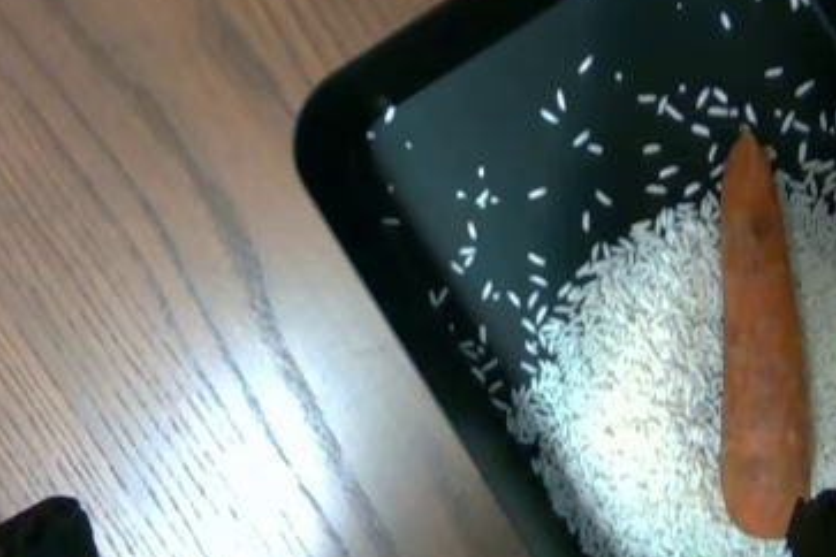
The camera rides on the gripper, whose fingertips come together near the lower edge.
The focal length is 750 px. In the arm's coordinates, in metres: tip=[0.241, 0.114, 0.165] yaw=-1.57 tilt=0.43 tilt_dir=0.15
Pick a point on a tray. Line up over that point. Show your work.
Tray: pixel (441, 130)
Where the gripper would land: (467, 352)
Gap right in the image ≈ -0.010 m
Gap up in the image ≈ 0.078 m
Image right, in the arm's axes = (cos(yaw), sin(yaw)) = (cos(-1.57), sin(-1.57)) = (0.001, -1.000)
Image up, in the arm's axes = (-sin(yaw), cos(yaw)) = (1.000, 0.001)
Move = gap right × image right + gap up × image up = -0.010 × (0.001, -1.000) + 0.078 × (1.000, 0.001) = (0.078, 0.010) m
New position = tip + move = (0.241, 0.114) + (0.078, 0.010) = (0.319, 0.124) m
Distance to move = √(0.078² + 0.010²) = 0.079 m
Lined up already (within 0.02 m)? 0.079 ≥ 0.02, so no
